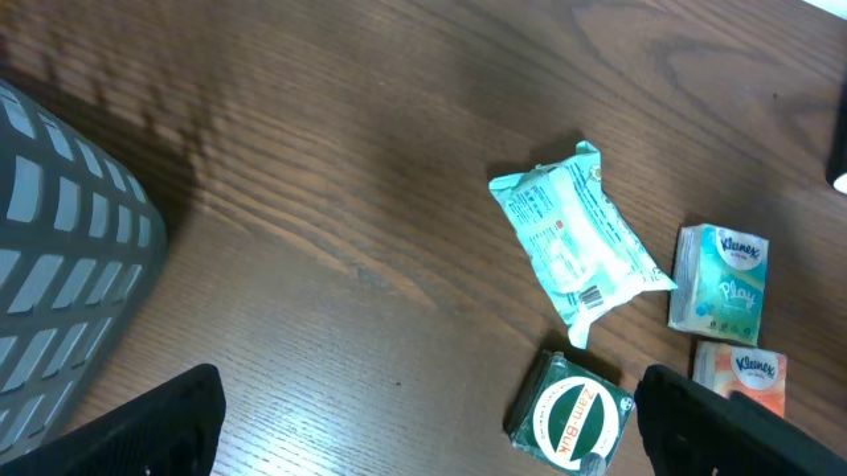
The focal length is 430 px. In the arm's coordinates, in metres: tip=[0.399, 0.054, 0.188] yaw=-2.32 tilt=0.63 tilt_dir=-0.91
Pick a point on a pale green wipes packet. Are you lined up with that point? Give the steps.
Pale green wipes packet: at (596, 269)
Where the gripper would land if it went straight down: (389, 336)
Error right in the image ≈ 0.128 m
Error up in the image ≈ 0.045 m
Image right, in the arm's axes = (cos(yaw), sin(yaw)) = (cos(-2.32), sin(-2.32)) = (-0.681, -0.732)
Image up, in the arm's axes = (-sin(yaw), cos(yaw)) = (0.732, -0.681)
Move = error right · image right + error up · image up = 0.128 · (-0.681, -0.732) + 0.045 · (0.732, -0.681) = (-0.054, -0.124) m
New position = tip + move = (0.399, 0.054) + (-0.054, -0.124) = (0.345, -0.070) m
Distance to move = √((-0.054)² + (-0.124)²) = 0.135 m
Lined up (within 0.02 m)? 0.135 ≥ 0.02, so no
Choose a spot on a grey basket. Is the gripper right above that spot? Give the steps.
Grey basket: at (84, 246)
Where the gripper would land if it went straight down: (389, 336)
Error right in the image ≈ -0.134 m
Error up in the image ≈ 0.042 m
Image right, in the arm's axes = (cos(yaw), sin(yaw)) = (cos(-2.32), sin(-2.32)) = (-0.681, -0.732)
Image up, in the arm's axes = (-sin(yaw), cos(yaw)) = (0.732, -0.681)
Move = error right · image right + error up · image up = -0.134 · (-0.681, -0.732) + 0.042 · (0.732, -0.681) = (0.122, 0.069) m
New position = tip + move = (0.399, 0.054) + (0.122, 0.069) = (0.521, 0.123) m
Distance to move = √(0.122² + 0.069²) = 0.140 m
Lined up (within 0.02 m)? 0.140 ≥ 0.02, so no
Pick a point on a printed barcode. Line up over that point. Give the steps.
Printed barcode: at (589, 296)
Where the gripper would land if it went straight down: (389, 336)
Error right in the image ≈ 0.125 m
Error up in the image ≈ 0.027 m
Image right, in the arm's axes = (cos(yaw), sin(yaw)) = (cos(-2.32), sin(-2.32)) = (-0.681, -0.732)
Image up, in the arm's axes = (-sin(yaw), cos(yaw)) = (0.732, -0.681)
Move = error right · image right + error up · image up = 0.125 · (-0.681, -0.732) + 0.027 · (0.732, -0.681) = (-0.065, -0.110) m
New position = tip + move = (0.399, 0.054) + (-0.065, -0.110) = (0.334, -0.056) m
Distance to move = √((-0.065)² + (-0.110)²) = 0.128 m
Lined up before the move (within 0.02 m)? 0.128 ≥ 0.02, so no
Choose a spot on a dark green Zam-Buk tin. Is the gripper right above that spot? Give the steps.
Dark green Zam-Buk tin: at (572, 409)
Where the gripper would land if it went straight down: (389, 336)
Error right in the image ≈ 0.115 m
Error up in the image ≈ -0.042 m
Image right, in the arm's axes = (cos(yaw), sin(yaw)) = (cos(-2.32), sin(-2.32)) = (-0.681, -0.732)
Image up, in the arm's axes = (-sin(yaw), cos(yaw)) = (0.732, -0.681)
Move = error right · image right + error up · image up = 0.115 · (-0.681, -0.732) + (-0.042) · (0.732, -0.681) = (-0.109, -0.056) m
New position = tip + move = (0.399, 0.054) + (-0.109, -0.056) = (0.290, -0.002) m
Distance to move = √((-0.109)² + (-0.056)²) = 0.123 m
Lined up (within 0.02 m)? 0.123 ≥ 0.02, so no
